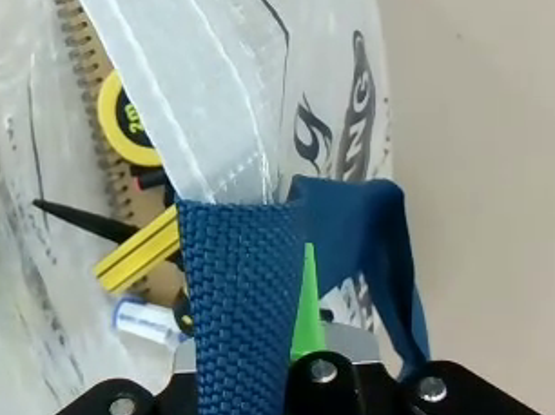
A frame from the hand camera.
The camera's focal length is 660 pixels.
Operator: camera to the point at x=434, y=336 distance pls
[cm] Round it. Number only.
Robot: 40
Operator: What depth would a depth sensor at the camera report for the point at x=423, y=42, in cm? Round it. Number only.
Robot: 36
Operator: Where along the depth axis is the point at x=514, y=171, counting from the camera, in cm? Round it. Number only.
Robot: 37
